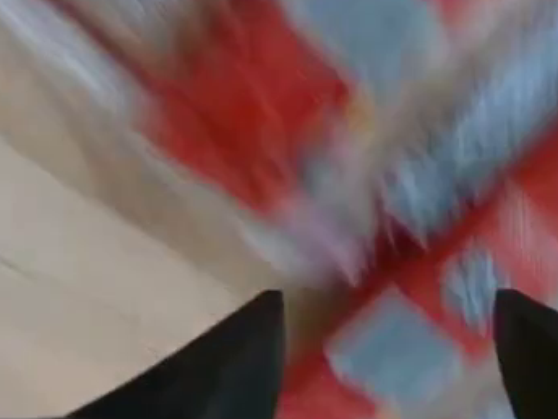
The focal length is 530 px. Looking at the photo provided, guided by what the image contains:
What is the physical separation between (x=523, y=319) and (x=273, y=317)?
1.71 inches

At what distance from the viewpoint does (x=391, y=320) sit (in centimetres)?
16.4

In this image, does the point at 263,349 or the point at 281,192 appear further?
the point at 281,192

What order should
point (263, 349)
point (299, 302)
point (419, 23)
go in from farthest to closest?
point (299, 302), point (419, 23), point (263, 349)

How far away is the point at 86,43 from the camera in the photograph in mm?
138

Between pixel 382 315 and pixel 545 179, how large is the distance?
0.067m

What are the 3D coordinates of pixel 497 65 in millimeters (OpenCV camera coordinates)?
(63, -41, 145)

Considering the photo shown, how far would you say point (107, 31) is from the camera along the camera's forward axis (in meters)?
0.137

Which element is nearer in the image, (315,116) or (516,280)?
(315,116)

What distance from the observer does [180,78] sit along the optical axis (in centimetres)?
13.8

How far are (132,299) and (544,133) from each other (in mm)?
133

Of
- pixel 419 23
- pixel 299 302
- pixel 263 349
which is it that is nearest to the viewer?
pixel 263 349

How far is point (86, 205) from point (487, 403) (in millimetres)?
149

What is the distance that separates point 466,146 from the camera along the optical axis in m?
0.153

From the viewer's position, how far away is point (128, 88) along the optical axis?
140 millimetres

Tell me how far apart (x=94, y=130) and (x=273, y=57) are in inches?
1.99

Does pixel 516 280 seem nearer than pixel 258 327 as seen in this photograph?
No

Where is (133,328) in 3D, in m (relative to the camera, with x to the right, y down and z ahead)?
(-0.042, 0.035, 0.161)

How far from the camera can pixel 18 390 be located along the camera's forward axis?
161 millimetres

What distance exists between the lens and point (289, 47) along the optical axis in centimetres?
13.5

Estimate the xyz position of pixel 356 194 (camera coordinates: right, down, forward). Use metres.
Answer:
(0.023, -0.004, 0.152)

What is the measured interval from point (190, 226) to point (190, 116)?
3.3 centimetres

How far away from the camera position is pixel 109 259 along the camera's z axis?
0.154 m
